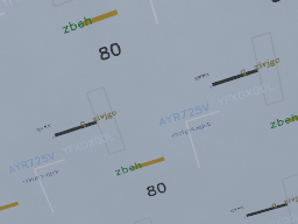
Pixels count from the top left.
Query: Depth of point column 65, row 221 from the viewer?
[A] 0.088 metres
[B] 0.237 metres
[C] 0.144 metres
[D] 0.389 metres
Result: B
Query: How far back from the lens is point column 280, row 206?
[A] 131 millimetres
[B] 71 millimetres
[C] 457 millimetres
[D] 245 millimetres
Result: D
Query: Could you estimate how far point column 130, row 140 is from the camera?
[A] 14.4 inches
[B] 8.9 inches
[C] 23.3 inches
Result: B
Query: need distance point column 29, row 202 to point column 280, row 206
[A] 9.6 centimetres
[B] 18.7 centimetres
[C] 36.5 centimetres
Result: A
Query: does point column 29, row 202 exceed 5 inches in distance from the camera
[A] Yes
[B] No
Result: A
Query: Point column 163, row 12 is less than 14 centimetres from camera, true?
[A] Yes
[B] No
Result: B
